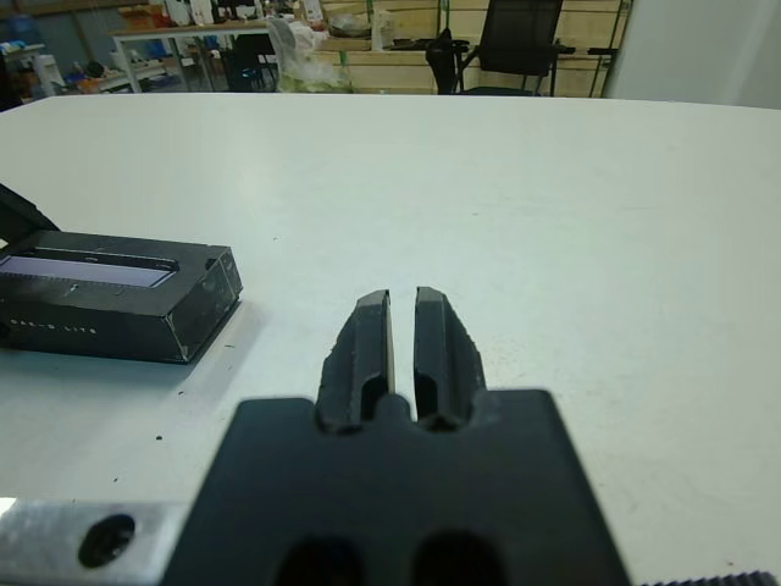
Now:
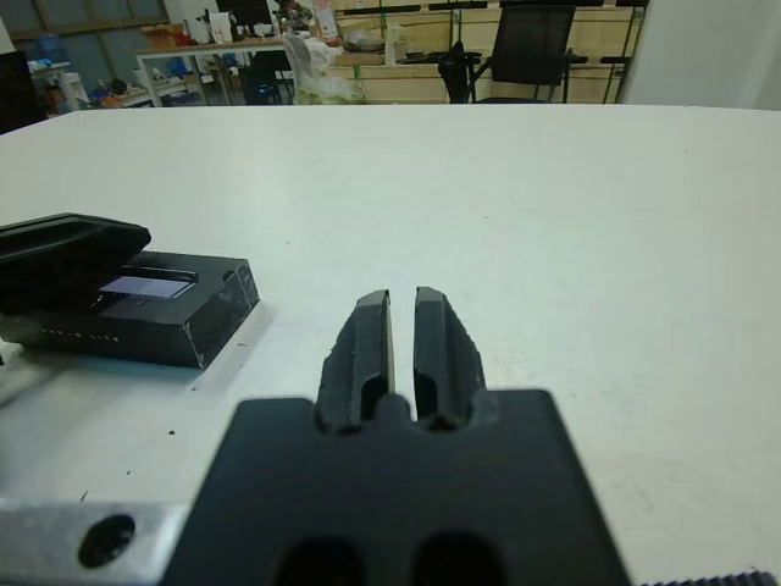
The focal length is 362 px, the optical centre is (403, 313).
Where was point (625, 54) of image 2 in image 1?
[612, 45]
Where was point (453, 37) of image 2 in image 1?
[441, 24]
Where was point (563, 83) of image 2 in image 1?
[550, 74]
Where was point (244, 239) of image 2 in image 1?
[230, 234]
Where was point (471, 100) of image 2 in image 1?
[459, 89]
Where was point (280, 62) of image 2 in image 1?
[263, 46]
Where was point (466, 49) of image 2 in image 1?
[454, 36]
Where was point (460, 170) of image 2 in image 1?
[449, 164]
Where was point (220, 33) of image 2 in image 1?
[201, 15]
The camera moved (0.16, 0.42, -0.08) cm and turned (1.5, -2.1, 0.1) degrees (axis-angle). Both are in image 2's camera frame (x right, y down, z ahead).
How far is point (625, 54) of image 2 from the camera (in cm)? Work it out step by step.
Match in image 1: (612, 45)
Lens distortion: small
Corrected for the turn = (612, 45) rotated by (-1.5, 2.1, -0.1) degrees = (625, 53)
Shift in y = 53 - 54 = -1 px, too small to triangulate
Estimated depth ≈ 210.5 cm
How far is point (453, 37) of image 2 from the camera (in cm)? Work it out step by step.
Match in image 1: (441, 24)
Lens distortion: small
Corrected for the turn = (441, 24) rotated by (-1.5, 2.1, -0.1) degrees = (453, 38)
Shift in y = 38 - 37 = 1 px, too small to triangulate
Estimated depth ≈ 238.0 cm
